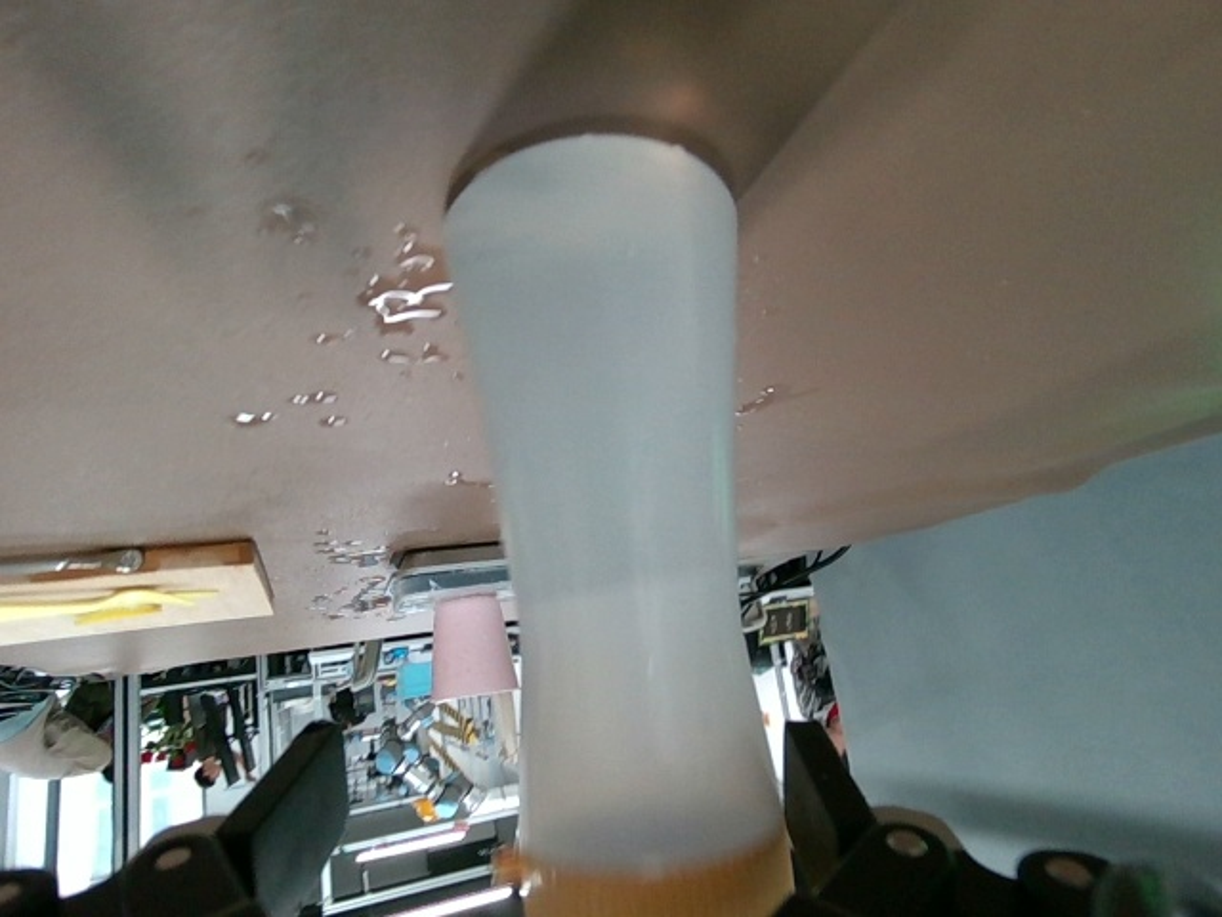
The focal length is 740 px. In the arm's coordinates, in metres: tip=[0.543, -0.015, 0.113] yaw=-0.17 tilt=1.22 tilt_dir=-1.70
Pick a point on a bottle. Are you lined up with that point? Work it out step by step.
Bottle: at (611, 478)
Going straight down, the gripper lands at: (513, 252)
Error right in the picture ≈ 0.016 m
Error up in the picture ≈ 0.030 m (measured parallel to the ground, though from here the point appears below the landing spot)
Picture right, in the arm's axes = (cos(yaw), sin(yaw)) = (cos(-0.17), sin(-0.17)) = (0.986, -0.169)
Picture up, in the arm's axes = (-sin(yaw), cos(yaw)) = (0.169, 0.986)
Move = error right × picture right + error up × picture up = 0.016 × (0.986, -0.169) + 0.030 × (0.169, 0.986) = (0.021, 0.027) m
Target = tip + move = (0.543, -0.015) + (0.021, 0.027) = (0.564, 0.012) m
Distance to move = √(0.021² + 0.027²) = 0.034 m
Lined up (within 0.02 m)? 0.034 ≥ 0.02, so no
